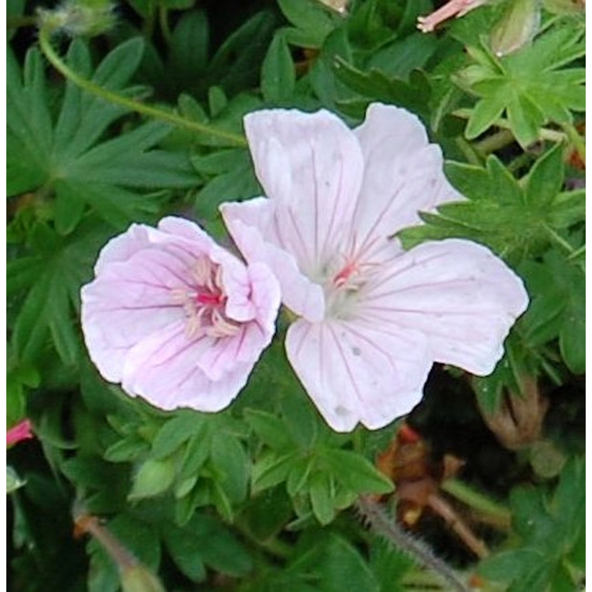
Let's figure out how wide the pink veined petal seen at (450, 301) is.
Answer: 0.7in.
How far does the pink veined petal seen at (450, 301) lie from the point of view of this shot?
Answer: 11.3in.
